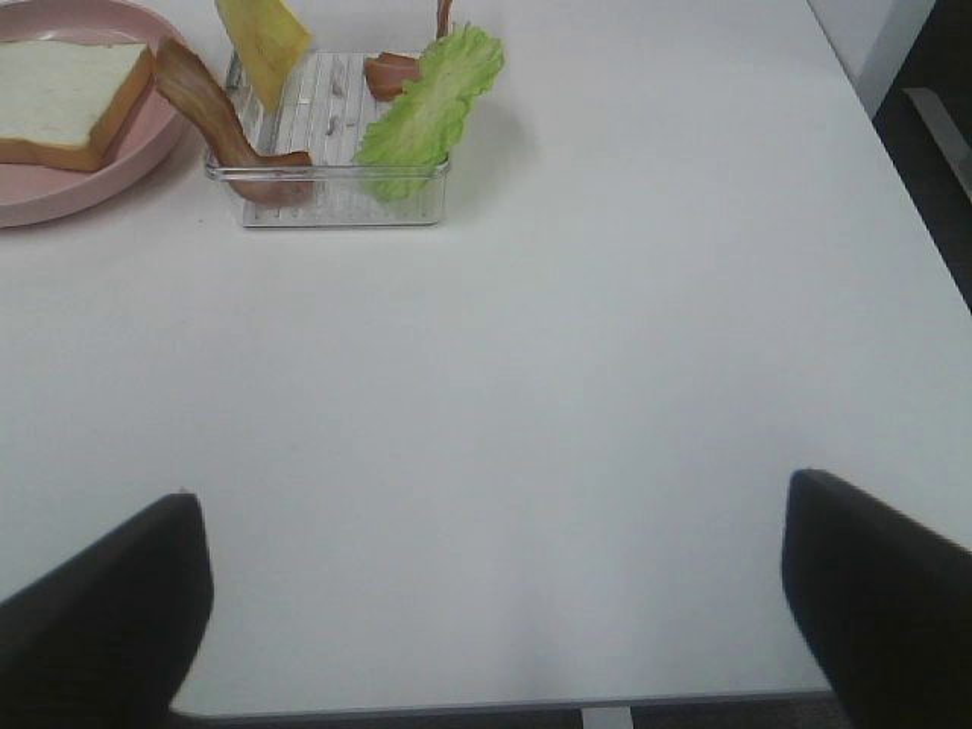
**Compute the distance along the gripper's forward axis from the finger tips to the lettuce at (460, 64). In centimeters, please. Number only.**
35.8

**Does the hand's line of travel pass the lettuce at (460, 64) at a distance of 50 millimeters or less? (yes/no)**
No.

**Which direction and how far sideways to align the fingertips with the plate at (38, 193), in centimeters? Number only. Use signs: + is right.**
-25.5

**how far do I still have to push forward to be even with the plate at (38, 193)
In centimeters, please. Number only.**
35.5

